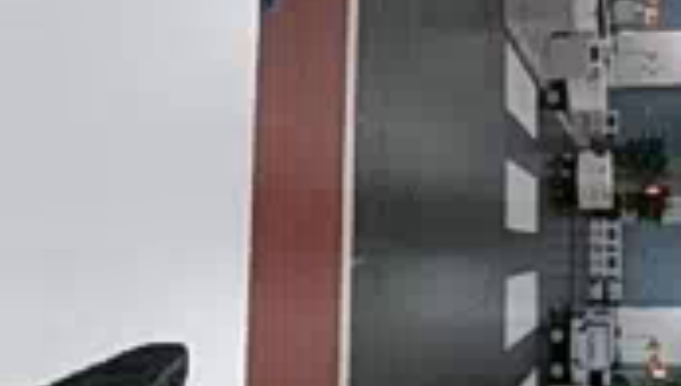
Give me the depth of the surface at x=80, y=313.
The camera is 0.372 m from the surface at x=80, y=313.
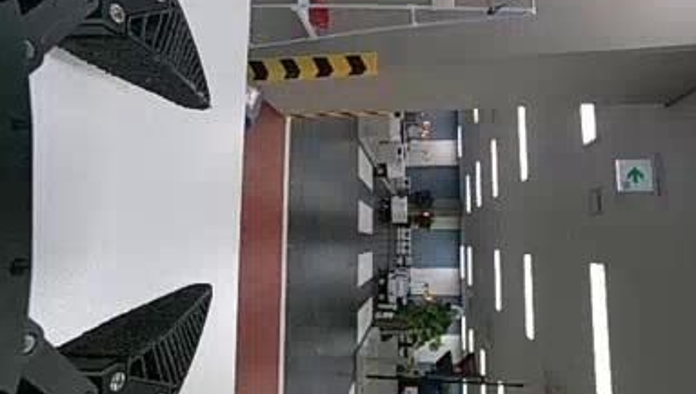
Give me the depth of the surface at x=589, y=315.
The camera is 3.858 m from the surface at x=589, y=315.
